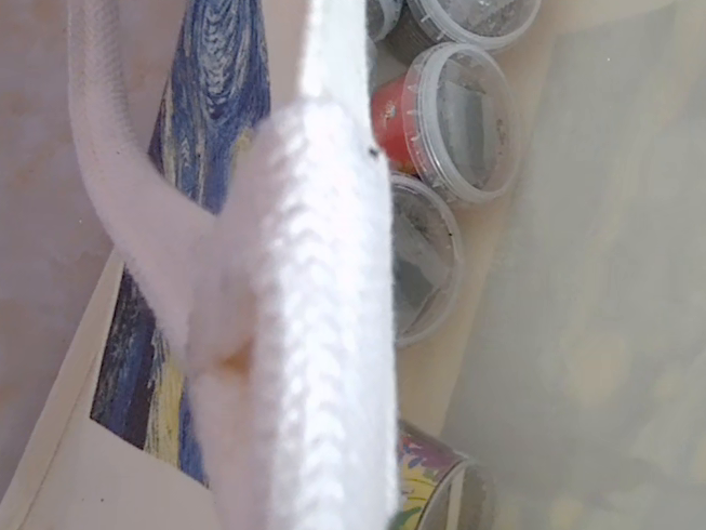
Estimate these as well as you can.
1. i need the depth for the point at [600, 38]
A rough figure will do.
13 inches
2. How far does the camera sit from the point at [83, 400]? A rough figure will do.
13 inches
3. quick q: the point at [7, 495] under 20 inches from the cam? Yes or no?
yes
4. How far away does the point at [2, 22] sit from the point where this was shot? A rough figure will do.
14 inches
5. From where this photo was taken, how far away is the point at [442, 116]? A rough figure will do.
12 inches
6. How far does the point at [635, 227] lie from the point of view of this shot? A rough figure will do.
12 inches
